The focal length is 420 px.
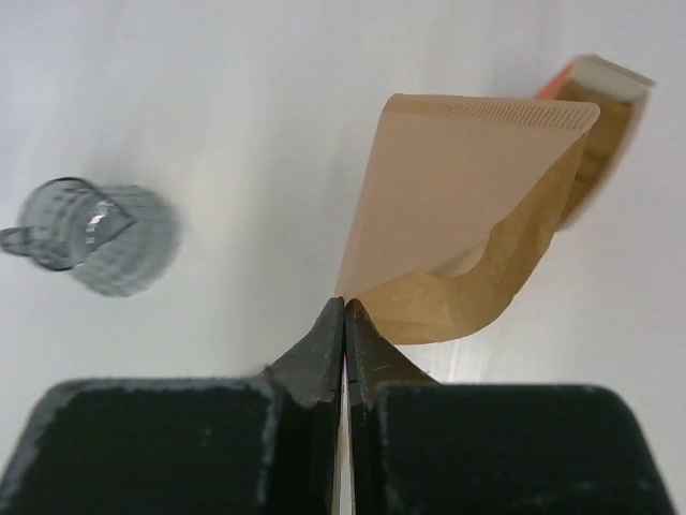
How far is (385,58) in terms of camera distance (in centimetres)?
41.5

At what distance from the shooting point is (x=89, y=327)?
411 mm

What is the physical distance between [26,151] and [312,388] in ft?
1.706

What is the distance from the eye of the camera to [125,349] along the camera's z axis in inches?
15.95

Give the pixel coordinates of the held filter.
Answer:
[456,177]

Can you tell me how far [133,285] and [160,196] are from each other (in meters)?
0.094

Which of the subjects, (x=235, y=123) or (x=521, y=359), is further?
(x=235, y=123)

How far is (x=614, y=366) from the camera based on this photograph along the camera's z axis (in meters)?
0.360

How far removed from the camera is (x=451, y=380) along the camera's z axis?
372mm

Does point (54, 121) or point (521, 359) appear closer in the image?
point (521, 359)

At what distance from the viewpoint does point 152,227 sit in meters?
0.375

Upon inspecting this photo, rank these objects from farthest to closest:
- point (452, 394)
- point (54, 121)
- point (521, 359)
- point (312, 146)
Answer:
point (54, 121) > point (312, 146) > point (521, 359) > point (452, 394)

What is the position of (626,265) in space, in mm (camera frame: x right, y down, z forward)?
(248, 5, 370)

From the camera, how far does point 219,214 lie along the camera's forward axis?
0.412 metres

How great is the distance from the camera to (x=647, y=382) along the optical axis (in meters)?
0.356

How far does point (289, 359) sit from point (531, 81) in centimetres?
40.9

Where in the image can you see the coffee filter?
(450, 215)

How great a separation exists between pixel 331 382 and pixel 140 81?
471mm

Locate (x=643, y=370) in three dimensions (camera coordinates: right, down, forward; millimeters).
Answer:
(256, 95, 358)
